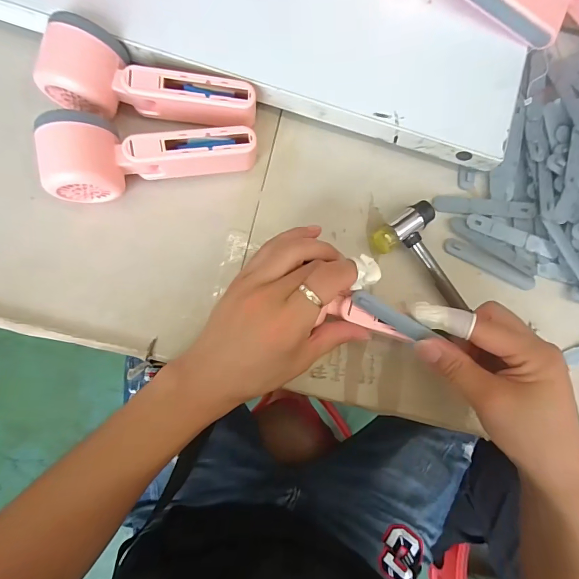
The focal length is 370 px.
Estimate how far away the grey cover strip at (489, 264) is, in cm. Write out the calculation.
Opposite edges: (444, 241), (534, 287)
True span ≈ 9.6 cm
Apparent span = √((534 − 444)² + (287 − 241)²) = 101 px
Distance = focal length × true span ÷ apparent span = 370 × 9.6 ÷ 101 = 35.2 cm
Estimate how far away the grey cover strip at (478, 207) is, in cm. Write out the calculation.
Opposite edges: (432, 203), (536, 210)
True span ≈ 10.0 cm
Apparent span = √((536 − 432)² + (210 − 203)²) = 104 px
Distance = focal length × true span ÷ apparent span = 370 × 10.0 ÷ 104 = 35.6 cm
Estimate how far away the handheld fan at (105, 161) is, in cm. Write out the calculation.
Opposite edges: (33, 142), (254, 162)
True span ≈ 18.2 cm
Apparent span = √((254 − 33)² + (162 − 142)²) = 222 px
Distance = focal length × true span ÷ apparent span = 370 × 18.2 ÷ 222 = 30.3 cm
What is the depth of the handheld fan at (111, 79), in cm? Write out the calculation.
Opposite edges: (40, 41), (253, 127)
True span ≈ 18.8 cm
Apparent span = √((253 − 40)² + (127 − 41)²) = 230 px
Distance = focal length × true span ÷ apparent span = 370 × 18.8 ÷ 230 = 30.2 cm
